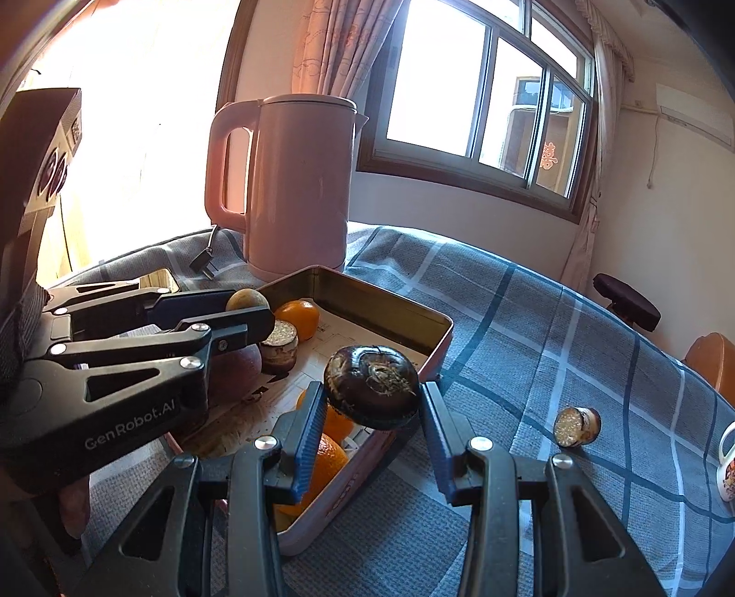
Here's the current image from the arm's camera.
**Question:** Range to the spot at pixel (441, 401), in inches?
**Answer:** 4.0 in

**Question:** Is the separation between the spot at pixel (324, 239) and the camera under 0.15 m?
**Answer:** no

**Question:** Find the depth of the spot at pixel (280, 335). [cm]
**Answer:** 20.0 cm

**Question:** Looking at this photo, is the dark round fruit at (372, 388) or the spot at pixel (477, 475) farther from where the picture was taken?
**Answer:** the dark round fruit at (372, 388)

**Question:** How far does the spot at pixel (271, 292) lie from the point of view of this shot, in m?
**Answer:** 0.233 m

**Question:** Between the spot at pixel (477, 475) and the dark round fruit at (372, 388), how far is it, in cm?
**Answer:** 5.3 cm

